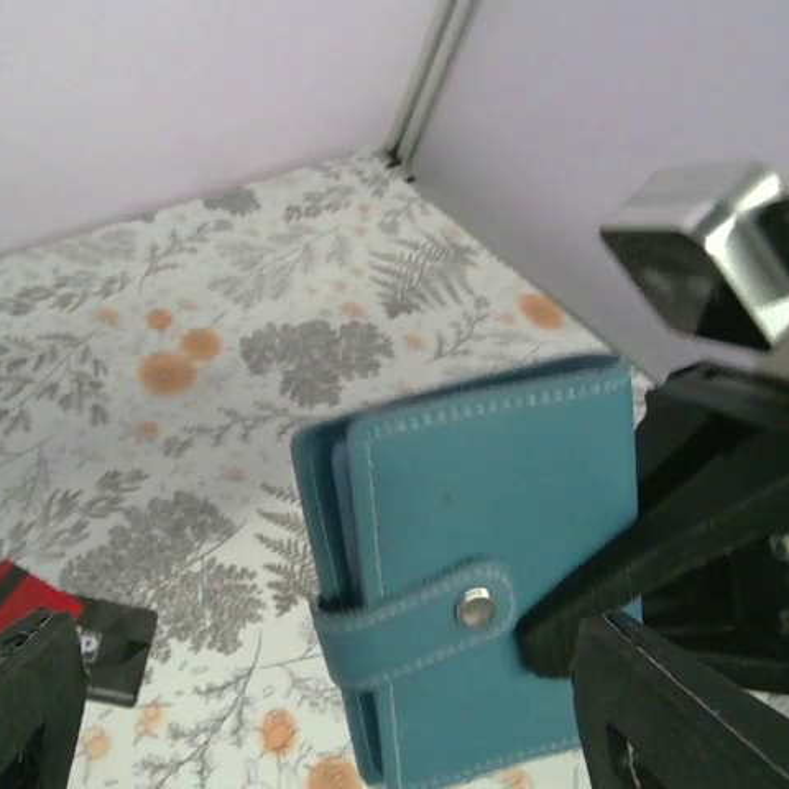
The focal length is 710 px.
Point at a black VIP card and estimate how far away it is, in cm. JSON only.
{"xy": [114, 625], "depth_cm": 39.0}
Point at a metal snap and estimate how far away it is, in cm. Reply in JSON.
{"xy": [477, 604], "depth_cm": 16.5}
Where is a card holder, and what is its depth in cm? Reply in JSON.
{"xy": [467, 484], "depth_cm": 15.8}
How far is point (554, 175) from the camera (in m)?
0.719
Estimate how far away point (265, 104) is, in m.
0.634
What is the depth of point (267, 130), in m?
0.663
